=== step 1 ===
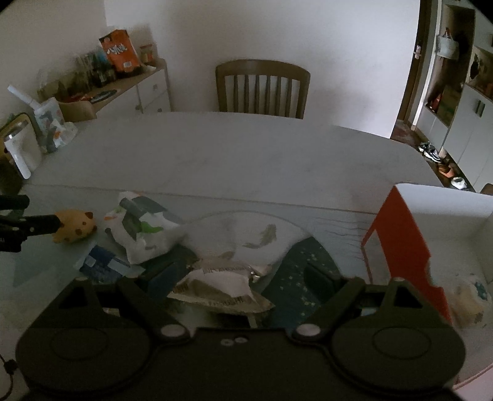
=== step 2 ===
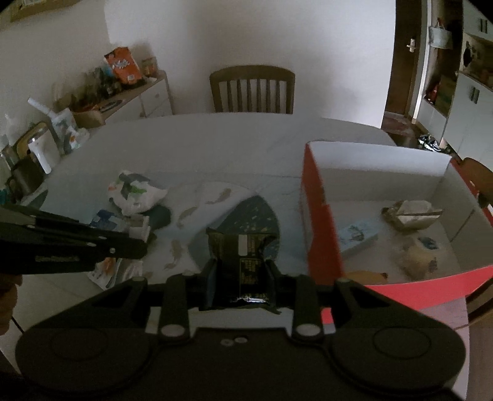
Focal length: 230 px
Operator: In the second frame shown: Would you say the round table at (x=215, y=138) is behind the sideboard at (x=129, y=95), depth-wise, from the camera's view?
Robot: Nope.
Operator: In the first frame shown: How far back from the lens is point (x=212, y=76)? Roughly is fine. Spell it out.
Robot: One hundred four centimetres.
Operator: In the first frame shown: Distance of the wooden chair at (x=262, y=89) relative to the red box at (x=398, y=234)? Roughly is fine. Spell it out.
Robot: One hundred six centimetres.
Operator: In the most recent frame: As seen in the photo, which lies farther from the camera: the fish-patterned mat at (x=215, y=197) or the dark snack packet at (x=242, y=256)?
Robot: The fish-patterned mat.
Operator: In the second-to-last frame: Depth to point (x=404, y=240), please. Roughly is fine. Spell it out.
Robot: Eighteen centimetres.
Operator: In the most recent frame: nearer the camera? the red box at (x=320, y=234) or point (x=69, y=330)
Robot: Point (x=69, y=330).
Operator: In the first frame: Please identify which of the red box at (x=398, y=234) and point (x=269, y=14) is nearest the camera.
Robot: The red box at (x=398, y=234).
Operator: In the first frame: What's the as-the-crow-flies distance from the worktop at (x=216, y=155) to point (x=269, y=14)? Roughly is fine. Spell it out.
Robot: Eighty-eight centimetres.
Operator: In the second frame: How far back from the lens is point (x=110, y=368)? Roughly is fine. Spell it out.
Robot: Four centimetres.
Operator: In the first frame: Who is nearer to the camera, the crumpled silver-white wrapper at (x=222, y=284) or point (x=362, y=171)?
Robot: The crumpled silver-white wrapper at (x=222, y=284).
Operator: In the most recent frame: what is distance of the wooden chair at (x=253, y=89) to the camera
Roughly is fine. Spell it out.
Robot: One hundred fourteen centimetres.
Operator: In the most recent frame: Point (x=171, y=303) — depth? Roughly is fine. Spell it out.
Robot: Seven centimetres.
